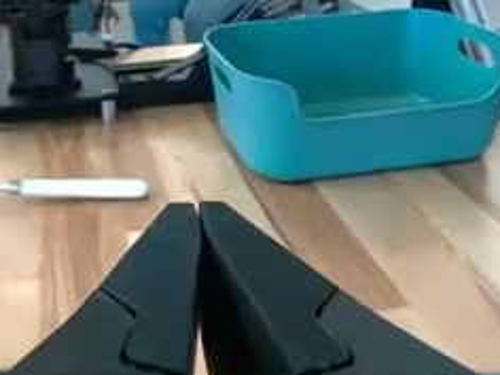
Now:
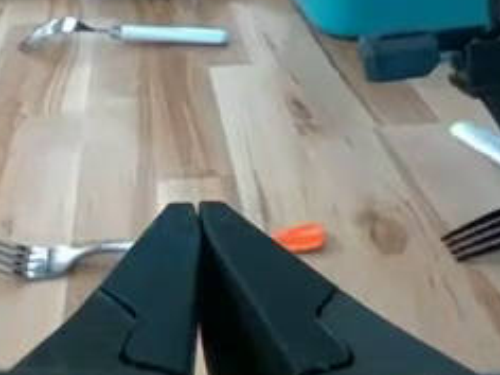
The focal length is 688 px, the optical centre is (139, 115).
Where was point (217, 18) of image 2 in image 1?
[134, 160]
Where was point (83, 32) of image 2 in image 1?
out of view
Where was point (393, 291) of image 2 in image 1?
out of view
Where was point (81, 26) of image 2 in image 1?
out of view
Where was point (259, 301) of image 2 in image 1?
on the gripper
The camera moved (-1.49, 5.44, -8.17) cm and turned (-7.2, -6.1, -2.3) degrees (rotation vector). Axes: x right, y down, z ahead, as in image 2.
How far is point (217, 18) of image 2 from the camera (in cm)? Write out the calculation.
In image 1: (134, 160)
Lens distortion: small
Without the rotation = (134, 160) rotated by (7.2, 6.1, 2.3) degrees = (207, 75)
Disparity in y = 75 - 18 = 57 px
Pixels from centre = 75 - 115 = -40 px
Depth = (focal length * move down - pixels from centre * move ahead) / disparity = (688 * 5.44 - (-40) * (-8.17)) / 57 = (3742.72 - 326.8) / 57 = 3415.92 / 57 = 59.9 cm
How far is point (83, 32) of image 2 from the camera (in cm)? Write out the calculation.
In image 1: out of view, so can't triangulate
Estimated depth ~ 58.1 cm
